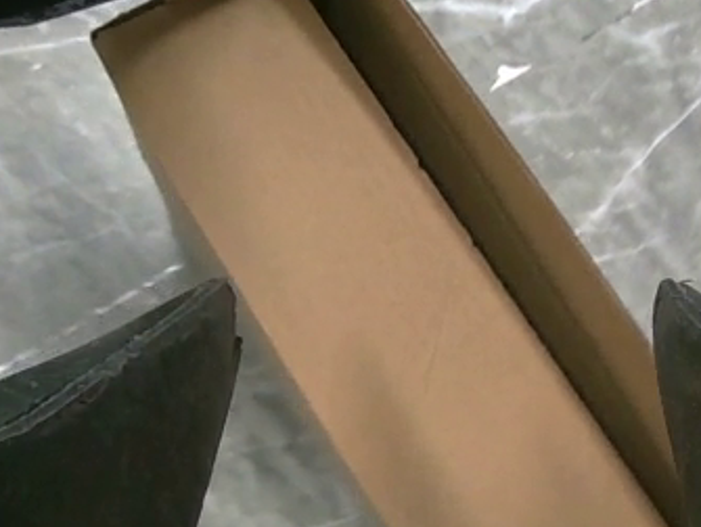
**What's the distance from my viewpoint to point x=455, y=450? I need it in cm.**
approximately 21.9 centimeters

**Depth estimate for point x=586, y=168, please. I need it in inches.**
approximately 17.5 inches

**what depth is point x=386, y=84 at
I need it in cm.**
approximately 24.2 centimeters

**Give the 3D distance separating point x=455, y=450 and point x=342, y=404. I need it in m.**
approximately 0.032 meters

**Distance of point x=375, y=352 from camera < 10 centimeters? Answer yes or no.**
no

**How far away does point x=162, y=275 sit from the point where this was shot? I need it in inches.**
approximately 16.2 inches

